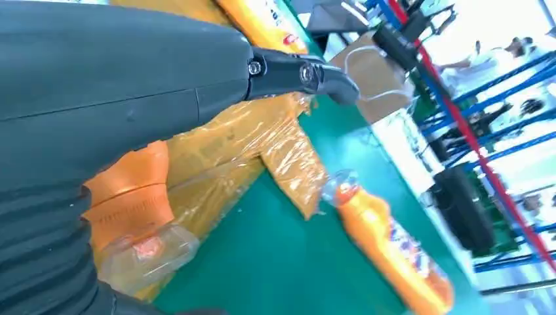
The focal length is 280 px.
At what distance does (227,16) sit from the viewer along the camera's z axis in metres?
0.481

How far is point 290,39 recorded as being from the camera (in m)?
0.468
